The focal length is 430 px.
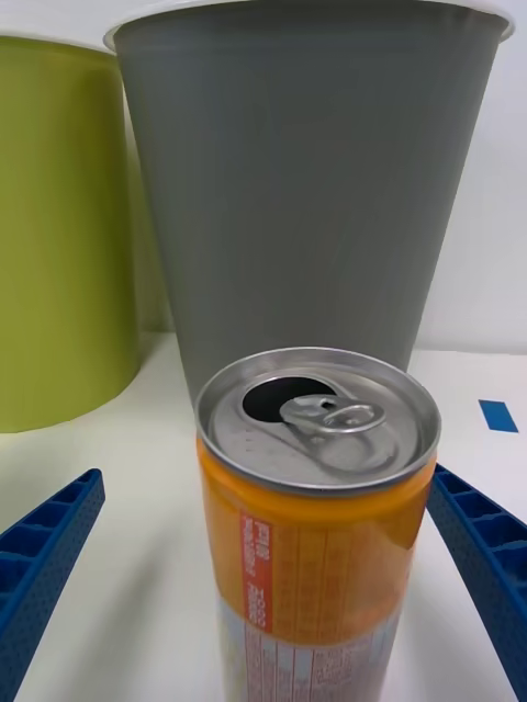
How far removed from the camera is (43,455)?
0.278 metres

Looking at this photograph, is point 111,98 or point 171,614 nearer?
point 171,614

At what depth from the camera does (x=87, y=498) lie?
0.433ft

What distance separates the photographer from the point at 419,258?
0.734ft

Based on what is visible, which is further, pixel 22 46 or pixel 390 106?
pixel 22 46

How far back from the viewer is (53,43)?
0.699 ft

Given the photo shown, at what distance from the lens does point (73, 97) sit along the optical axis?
0.232 metres

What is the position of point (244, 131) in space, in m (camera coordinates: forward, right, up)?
(0.173, -0.007, 0.090)

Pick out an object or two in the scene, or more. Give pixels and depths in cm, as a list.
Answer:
- gray bin [306, 188]: 18.4 cm
- light green bin [60, 219]: 25.3 cm
- orange-and-white can [316, 525]: 7.4 cm

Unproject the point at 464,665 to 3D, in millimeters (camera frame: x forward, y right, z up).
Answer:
(167, 79, -123)

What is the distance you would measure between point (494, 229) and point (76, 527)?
1.207 ft

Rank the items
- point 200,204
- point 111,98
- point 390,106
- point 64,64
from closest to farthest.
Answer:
point 390,106 → point 200,204 → point 64,64 → point 111,98

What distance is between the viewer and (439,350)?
1.346ft

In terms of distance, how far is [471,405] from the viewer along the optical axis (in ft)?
1.057

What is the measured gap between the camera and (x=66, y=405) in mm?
307

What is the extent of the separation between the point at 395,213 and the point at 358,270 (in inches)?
1.21

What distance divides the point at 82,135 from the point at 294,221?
5.73 inches

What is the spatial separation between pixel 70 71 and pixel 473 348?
379 mm
